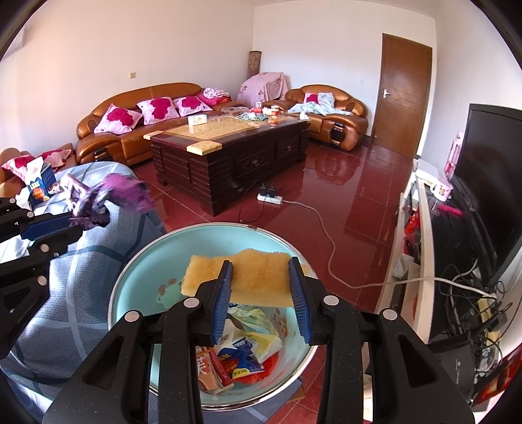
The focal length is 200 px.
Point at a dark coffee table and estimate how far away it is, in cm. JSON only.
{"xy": [228, 146], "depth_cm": 109.4}
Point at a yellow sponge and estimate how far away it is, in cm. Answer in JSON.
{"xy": [258, 277], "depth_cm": 11.3}
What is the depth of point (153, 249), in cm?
22.5
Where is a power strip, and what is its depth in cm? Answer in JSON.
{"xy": [268, 199], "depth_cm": 136.7}
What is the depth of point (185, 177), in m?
1.24
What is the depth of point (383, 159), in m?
2.43
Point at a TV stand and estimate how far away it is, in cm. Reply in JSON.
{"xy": [424, 228], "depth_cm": 51.7}
